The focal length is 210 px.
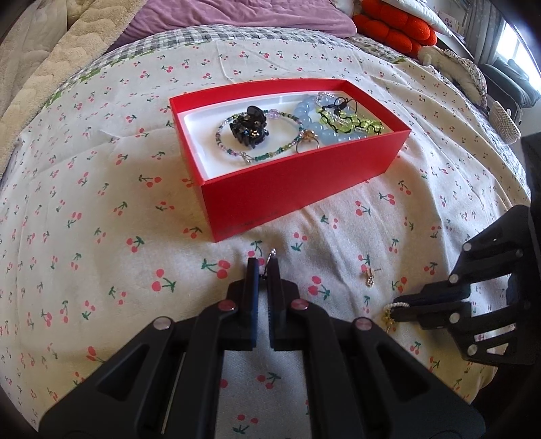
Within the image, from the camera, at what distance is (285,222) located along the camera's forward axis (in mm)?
141

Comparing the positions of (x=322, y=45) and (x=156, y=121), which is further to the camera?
(x=322, y=45)

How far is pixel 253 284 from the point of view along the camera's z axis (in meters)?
0.092

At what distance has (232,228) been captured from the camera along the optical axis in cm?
12.4

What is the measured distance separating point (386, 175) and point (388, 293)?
117 millimetres

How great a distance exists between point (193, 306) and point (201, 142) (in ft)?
0.328

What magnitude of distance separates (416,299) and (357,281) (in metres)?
0.047

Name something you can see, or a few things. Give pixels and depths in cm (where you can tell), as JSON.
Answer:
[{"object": "purple quilt", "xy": [236, 13]}, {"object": "red cushion", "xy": [395, 25]}, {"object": "red box", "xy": [304, 182], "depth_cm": 12.1}, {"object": "gold ring", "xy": [306, 144]}, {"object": "beaded bracelet", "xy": [270, 155]}, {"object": "cream blanket", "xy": [50, 60]}]

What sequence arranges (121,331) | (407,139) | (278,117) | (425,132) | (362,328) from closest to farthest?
(362,328) < (121,331) < (278,117) < (407,139) < (425,132)

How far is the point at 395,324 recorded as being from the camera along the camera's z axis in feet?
0.354

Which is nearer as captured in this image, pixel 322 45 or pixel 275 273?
pixel 275 273

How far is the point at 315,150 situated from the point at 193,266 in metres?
0.096

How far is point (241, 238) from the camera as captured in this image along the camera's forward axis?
0.435ft

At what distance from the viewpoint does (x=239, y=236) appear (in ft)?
0.437

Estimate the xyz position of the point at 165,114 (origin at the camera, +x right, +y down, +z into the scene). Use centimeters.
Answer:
(-10.1, -10.4, 18.4)

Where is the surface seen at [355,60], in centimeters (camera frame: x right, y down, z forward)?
(19.2, -31.3, 31.1)

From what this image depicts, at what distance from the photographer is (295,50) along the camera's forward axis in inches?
11.24

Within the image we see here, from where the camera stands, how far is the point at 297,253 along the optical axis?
13.1 centimetres
